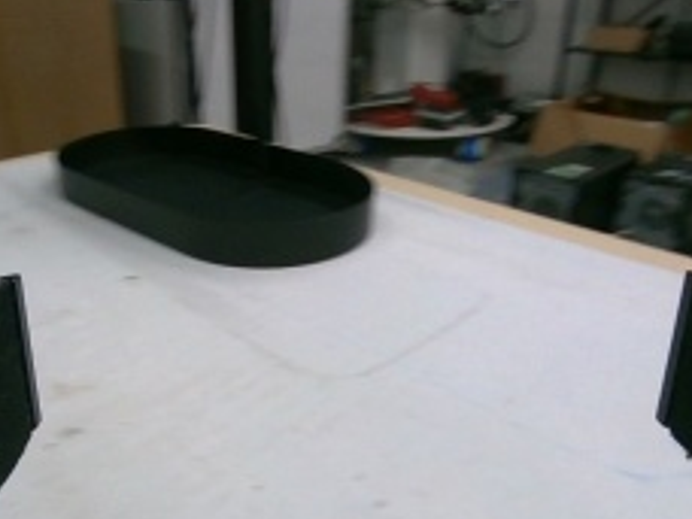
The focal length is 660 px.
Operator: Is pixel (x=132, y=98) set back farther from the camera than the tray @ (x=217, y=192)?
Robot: yes
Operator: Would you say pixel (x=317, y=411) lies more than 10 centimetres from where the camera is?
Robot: yes
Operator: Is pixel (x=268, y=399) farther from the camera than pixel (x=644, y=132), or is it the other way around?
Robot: pixel (x=644, y=132)
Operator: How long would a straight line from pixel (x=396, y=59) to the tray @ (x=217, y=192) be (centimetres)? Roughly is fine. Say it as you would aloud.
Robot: three hundred three centimetres
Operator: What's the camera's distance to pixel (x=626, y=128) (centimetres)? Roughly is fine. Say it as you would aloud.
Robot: two hundred forty-seven centimetres
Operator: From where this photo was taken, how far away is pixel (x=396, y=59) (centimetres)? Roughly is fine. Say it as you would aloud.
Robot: three hundred thirty-nine centimetres
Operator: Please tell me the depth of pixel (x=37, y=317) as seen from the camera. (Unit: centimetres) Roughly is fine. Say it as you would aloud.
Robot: thirty-four centimetres
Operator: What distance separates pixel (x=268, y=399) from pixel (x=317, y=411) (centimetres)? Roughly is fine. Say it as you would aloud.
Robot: two centimetres
